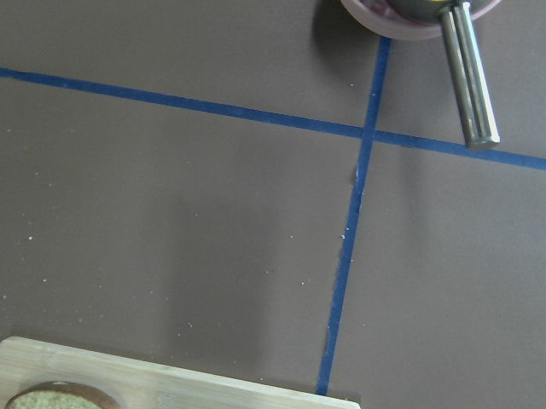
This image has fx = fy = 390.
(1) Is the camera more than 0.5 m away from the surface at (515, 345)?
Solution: No.
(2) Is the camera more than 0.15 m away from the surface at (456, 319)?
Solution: Yes.
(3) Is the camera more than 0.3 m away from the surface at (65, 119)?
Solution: Yes.
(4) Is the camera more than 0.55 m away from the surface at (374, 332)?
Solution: No.
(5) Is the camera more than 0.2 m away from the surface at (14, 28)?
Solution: Yes.
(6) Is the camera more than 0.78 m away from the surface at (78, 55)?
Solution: No.
